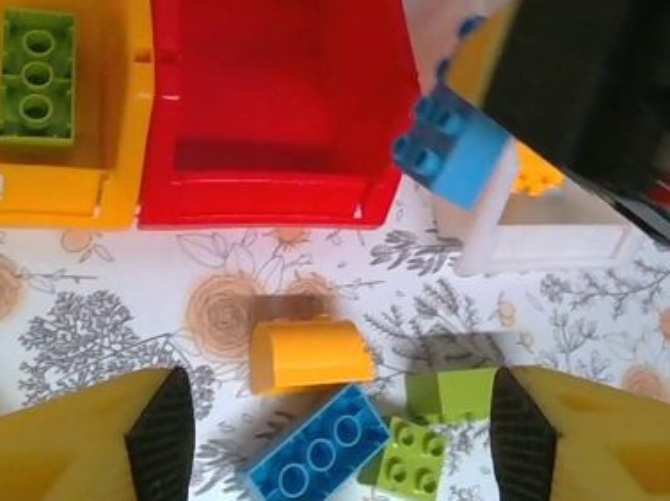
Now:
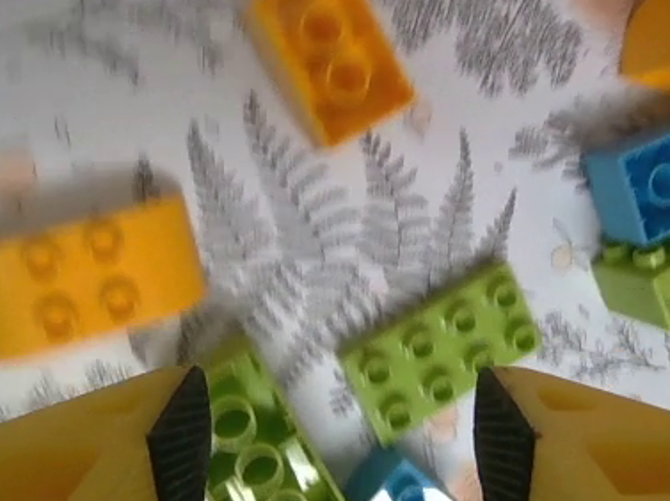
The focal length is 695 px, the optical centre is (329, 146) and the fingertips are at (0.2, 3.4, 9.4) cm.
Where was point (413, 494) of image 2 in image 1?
out of view
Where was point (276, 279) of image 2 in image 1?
out of view
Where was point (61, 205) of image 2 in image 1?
out of view
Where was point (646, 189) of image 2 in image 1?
[278, 490]
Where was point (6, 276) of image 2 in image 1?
out of view
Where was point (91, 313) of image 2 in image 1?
out of view
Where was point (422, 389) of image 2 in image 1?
out of view
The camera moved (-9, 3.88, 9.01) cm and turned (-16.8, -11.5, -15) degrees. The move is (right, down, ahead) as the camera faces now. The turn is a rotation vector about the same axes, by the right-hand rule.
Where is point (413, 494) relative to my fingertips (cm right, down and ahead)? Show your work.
Same point in image 1: out of view, so can't triangulate
Depth ≈ 20.8 cm
Right of the camera = (x - centre x) × depth / focal length = (413 - 329) × 20.8 / 695 = 2.5 cm
Down from the camera = (y - centre y) × depth / focal length = (494 - 146) × 20.8 / 695 = 10.4 cm
From the fingertips = (right, down, depth) - fingertips = (2.5, 10.4, 20.8) - (0.2, 3.4, 9.4) = (2.3, 7.0, 11.4) cm
Is that point where the fingertips would close? no
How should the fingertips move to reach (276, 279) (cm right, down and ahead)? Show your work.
Same point in image 1: out of view, so can't triangulate
Depth ≈ 21.6 cm
Right of the camera = (x - centre x) × depth / focal length = (276 - 329) × 21.6 / 695 = -1.6 cm
Down from the camera = (y - centre y) × depth / focal length = (279 - 146) × 21.6 / 695 = 4.1 cm
From the fingertips = (right, down, depth) - fingertips = (-1.6, 4.1, 21.6) - (0.2, 3.4, 9.4) = (-1.8, 0.7, 12.2) cm
Is that point where the fingertips would close? no
